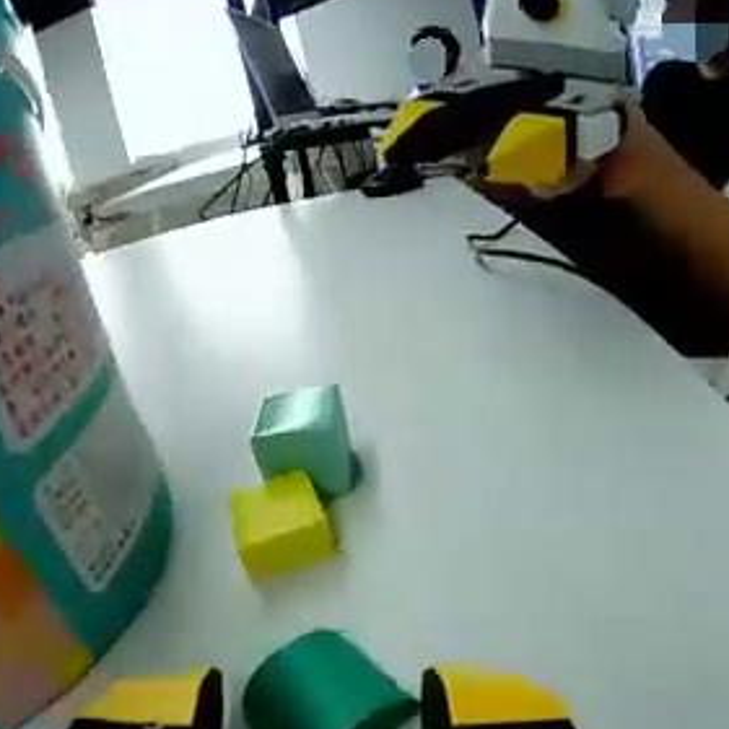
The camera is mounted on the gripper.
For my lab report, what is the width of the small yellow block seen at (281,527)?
2.8 centimetres
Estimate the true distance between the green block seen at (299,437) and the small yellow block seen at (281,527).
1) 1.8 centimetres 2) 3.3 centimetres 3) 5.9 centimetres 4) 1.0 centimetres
2
